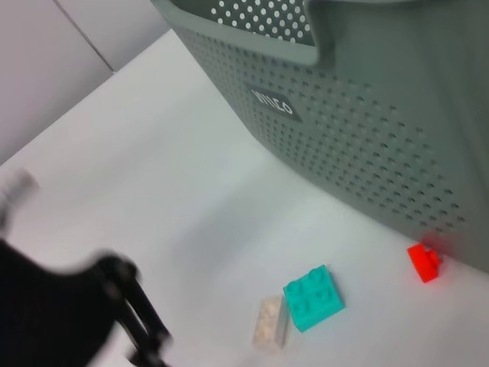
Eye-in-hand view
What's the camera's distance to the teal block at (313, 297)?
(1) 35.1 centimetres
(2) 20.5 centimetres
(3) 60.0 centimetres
1
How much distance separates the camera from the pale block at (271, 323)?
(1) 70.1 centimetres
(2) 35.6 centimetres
2
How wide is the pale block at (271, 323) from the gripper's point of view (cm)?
2.1 centimetres.
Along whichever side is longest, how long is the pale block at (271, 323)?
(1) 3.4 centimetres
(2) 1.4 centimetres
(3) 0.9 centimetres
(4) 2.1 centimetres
1
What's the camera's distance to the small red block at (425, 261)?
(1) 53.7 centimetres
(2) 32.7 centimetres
2
